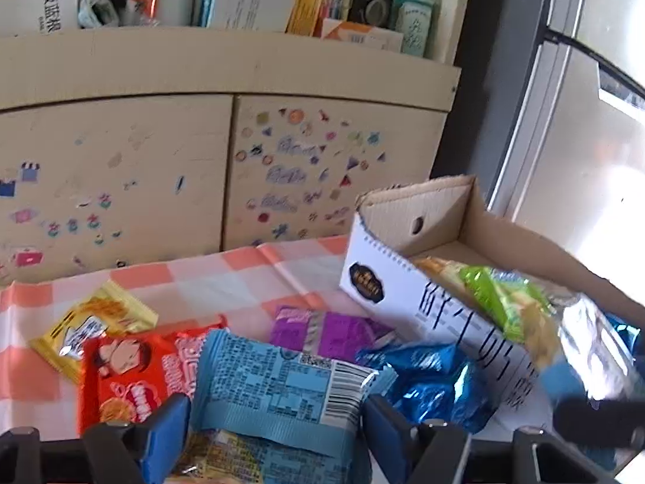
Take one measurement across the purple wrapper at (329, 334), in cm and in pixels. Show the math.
Real span ~ 7.2 cm
Endpoints: (272, 324), (374, 343)
Apparent span = sqrt((374 - 272)**2 + (343 - 324)**2) = 104 px
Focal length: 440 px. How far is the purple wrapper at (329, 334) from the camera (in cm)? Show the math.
Distance = focal length * real span / apparent span = 440 * 7.2 / 104 = 30.5 cm
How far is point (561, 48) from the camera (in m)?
0.35
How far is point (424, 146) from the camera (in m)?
0.48
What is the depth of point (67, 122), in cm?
30.0
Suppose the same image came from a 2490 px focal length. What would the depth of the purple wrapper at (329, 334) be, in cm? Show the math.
Distance = focal length * real span / apparent span = 2490 * 7.2 / 104 = 172.4 cm
